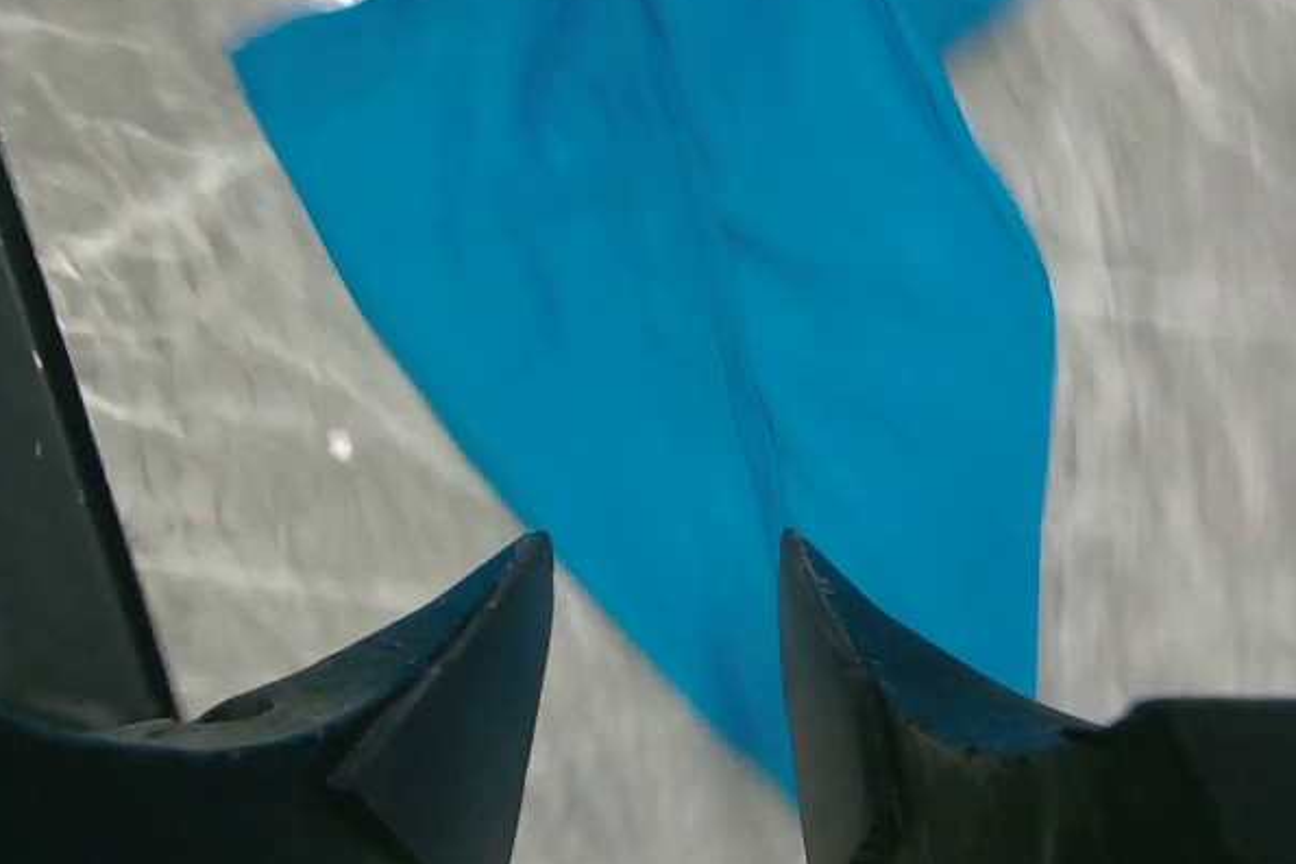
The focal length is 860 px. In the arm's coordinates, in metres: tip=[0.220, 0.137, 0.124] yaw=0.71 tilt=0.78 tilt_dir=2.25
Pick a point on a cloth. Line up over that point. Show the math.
Cloth: pixel (654, 194)
Spot straight below the gripper: (666, 475)
Error right in the picture ≈ -0.003 m
Error up in the picture ≈ 0.084 m
Picture right, in the arm's axes = (cos(yaw), sin(yaw)) = (cos(0.71), sin(0.71)) = (0.758, 0.652)
Picture up, in the arm's axes = (-sin(yaw), cos(yaw)) = (-0.652, 0.758)
Move = error right × picture right + error up × picture up = -0.003 × (0.758, 0.652) + 0.084 × (-0.652, 0.758) = (-0.057, 0.062) m
Goal = tip + move = (0.220, 0.137) + (-0.057, 0.062) = (0.163, 0.199) m
Distance to move = √((-0.057)² + 0.062²) = 0.084 m
Already lined up (within 0.02 m)? 0.084 ≥ 0.02, so no
